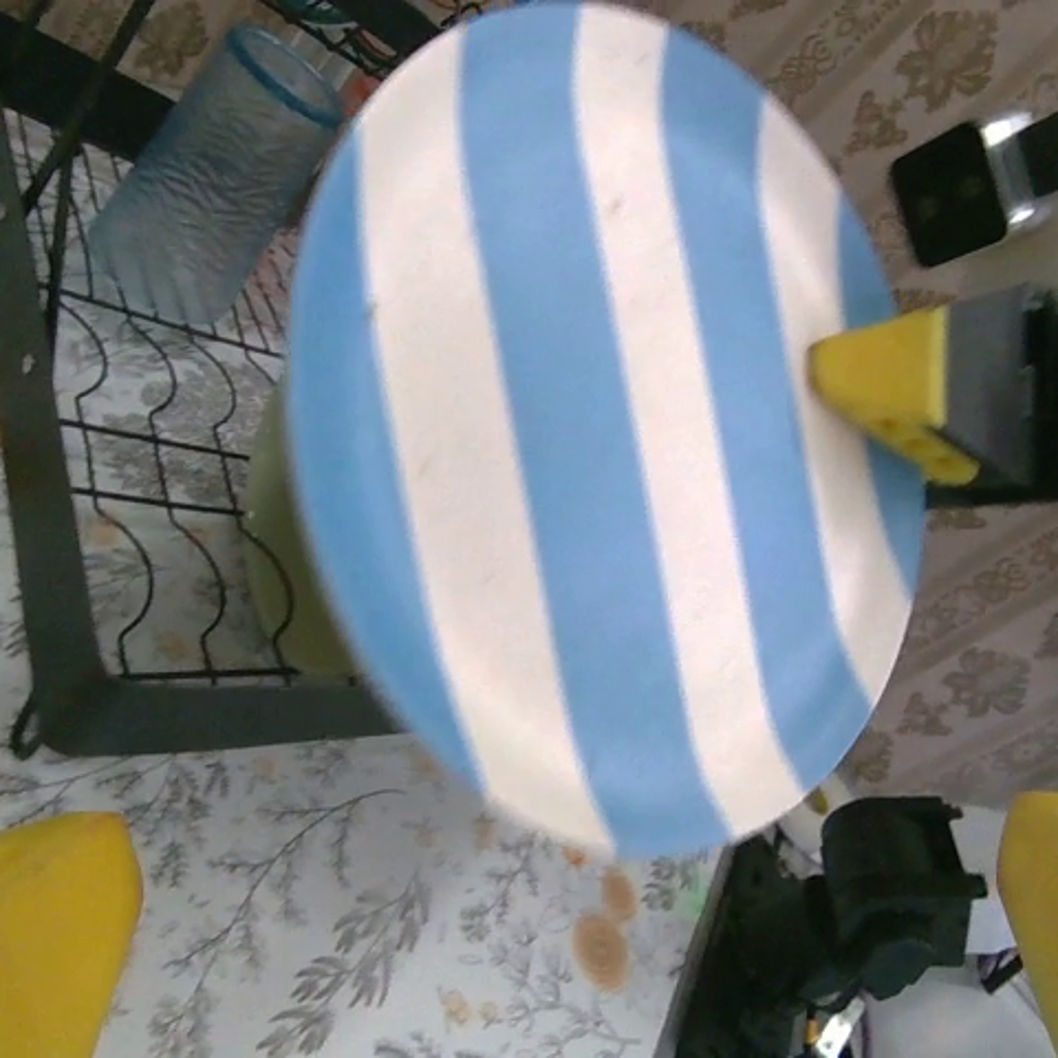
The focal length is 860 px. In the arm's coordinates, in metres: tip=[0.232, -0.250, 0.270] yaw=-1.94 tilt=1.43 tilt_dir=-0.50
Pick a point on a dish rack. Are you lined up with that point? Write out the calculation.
Dish rack: pixel (128, 408)
Where the gripper would land if lowered straight down: below the image
Gap right in the image ≈ -0.077 m
Gap up in the image ≈ 0.325 m
Image right, in the arm's axes = (cos(yaw), sin(yaw)) = (cos(-1.94), sin(-1.94)) = (-0.361, -0.933)
Image up, in the arm's axes = (-sin(yaw), cos(yaw)) = (0.933, -0.361)
Move = gap right * image right + gap up * image up = -0.077 * (-0.361, -0.933) + 0.325 * (0.933, -0.361) = (0.331, -0.045) m
Target = tip + move = (0.232, -0.250) + (0.331, -0.045) = (0.563, -0.295) m
Length of the move = sqrt(0.331^2 + (-0.045)^2) = 0.334 m
Lined up (within 0.02 m)? 0.334 >= 0.02, so no
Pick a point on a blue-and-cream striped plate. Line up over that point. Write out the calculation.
Blue-and-cream striped plate: pixel (618, 567)
Where the gripper would land if lowered straight down: below the image
Gap right in the image ≈ 0.039 m
Gap up in the image ≈ 0.099 m
Image right, in the arm's axes = (cos(yaw), sin(yaw)) = (cos(-1.94), sin(-1.94)) = (-0.361, -0.933)
Image up, in the arm's axes = (-sin(yaw), cos(yaw)) = (0.933, -0.361)
Move = gap right * image right + gap up * image up = 0.039 * (-0.361, -0.933) + 0.099 * (0.933, -0.361) = (0.078, -0.072) m
Target = tip + move = (0.232, -0.250) + (0.078, -0.072) = (0.310, -0.322) m
Length of the move = sqrt(0.078^2 + (-0.072)^2) = 0.106 m
Lined up before moving (within 0.02 m)? 0.106 >= 0.02, so no
